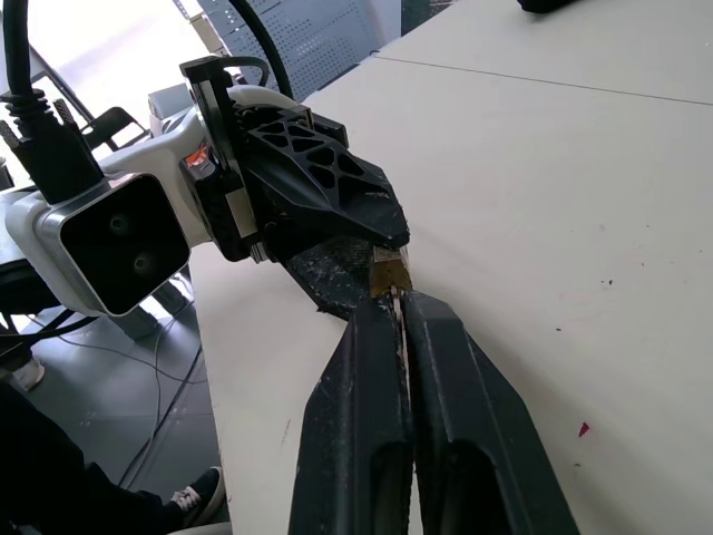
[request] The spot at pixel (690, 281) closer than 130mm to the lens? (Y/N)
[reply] N
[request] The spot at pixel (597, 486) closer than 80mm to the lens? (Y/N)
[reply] N
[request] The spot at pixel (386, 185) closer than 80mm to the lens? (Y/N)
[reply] N
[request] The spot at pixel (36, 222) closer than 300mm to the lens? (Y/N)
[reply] Y
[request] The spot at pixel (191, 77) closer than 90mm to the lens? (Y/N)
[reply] N
